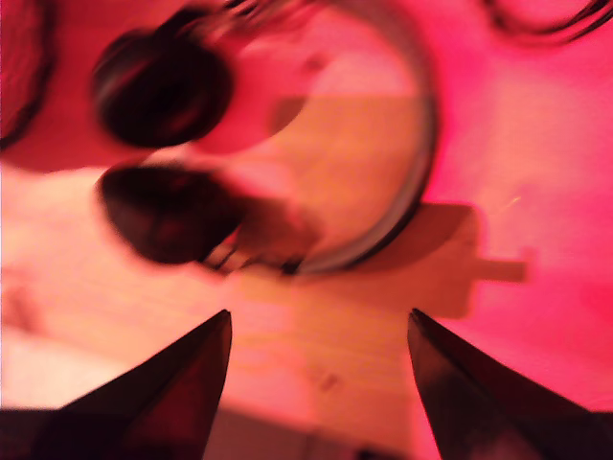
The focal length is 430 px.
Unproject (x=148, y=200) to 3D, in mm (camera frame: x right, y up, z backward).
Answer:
(-88, 16, -237)

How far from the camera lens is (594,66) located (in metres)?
0.216

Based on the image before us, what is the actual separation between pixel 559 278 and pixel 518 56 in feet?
0.389

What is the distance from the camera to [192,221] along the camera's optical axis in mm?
236

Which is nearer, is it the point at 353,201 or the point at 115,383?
the point at 115,383

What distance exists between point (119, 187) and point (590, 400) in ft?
0.928

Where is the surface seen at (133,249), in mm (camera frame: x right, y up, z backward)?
(-100, -11, -246)

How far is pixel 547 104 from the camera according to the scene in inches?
8.82

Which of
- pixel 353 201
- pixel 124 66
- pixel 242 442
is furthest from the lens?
pixel 242 442

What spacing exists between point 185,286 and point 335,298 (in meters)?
0.105

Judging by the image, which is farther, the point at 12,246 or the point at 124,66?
the point at 12,246

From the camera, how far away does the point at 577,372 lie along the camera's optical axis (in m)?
0.239

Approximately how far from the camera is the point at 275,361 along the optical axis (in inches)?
11.35

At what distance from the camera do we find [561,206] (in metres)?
0.229

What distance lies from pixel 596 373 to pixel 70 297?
34.7 cm

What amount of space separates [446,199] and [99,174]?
0.233 m

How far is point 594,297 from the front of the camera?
0.231 m

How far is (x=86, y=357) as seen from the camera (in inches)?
13.06

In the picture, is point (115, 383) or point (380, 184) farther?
point (380, 184)

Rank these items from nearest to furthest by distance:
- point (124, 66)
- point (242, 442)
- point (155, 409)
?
point (155, 409) → point (124, 66) → point (242, 442)

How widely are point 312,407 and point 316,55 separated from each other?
220 millimetres

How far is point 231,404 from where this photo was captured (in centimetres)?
30.3

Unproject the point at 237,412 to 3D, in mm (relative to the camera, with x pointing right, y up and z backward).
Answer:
(-52, -126, -303)
